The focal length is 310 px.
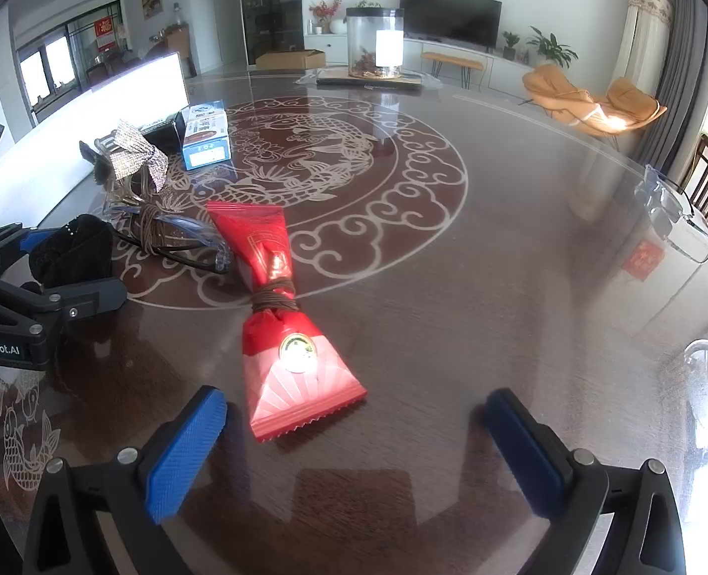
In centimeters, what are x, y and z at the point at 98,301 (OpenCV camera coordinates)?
(-13.0, 0.5, 11.6)

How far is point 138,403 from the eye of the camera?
0.103m

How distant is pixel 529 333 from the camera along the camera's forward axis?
12.6cm

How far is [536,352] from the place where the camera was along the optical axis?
0.120 m

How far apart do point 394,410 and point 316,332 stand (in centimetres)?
4.1

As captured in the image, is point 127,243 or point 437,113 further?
point 437,113

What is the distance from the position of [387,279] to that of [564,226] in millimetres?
145

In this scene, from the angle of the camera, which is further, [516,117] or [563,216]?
[516,117]

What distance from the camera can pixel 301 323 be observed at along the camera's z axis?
0.345ft

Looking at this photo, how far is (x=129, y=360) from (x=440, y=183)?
0.713ft

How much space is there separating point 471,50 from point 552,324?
2.681m

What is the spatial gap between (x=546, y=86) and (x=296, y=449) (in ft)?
7.022

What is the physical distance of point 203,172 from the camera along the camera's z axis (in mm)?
217

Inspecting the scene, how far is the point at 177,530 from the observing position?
7.2cm

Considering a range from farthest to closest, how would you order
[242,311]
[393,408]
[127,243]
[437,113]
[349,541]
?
[437,113], [127,243], [242,311], [393,408], [349,541]

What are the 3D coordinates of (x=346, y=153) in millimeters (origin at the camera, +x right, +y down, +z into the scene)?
(-6, -107, 227)

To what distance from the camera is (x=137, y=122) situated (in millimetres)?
296

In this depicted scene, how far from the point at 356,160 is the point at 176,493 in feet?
0.745

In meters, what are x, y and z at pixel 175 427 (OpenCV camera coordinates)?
(-0.054, 0.041, 0.073)

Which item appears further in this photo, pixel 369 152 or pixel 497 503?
pixel 369 152

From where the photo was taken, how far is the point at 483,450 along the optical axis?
95 mm

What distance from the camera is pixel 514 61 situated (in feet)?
5.516

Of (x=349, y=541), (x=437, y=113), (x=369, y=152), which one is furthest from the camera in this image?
(x=437, y=113)
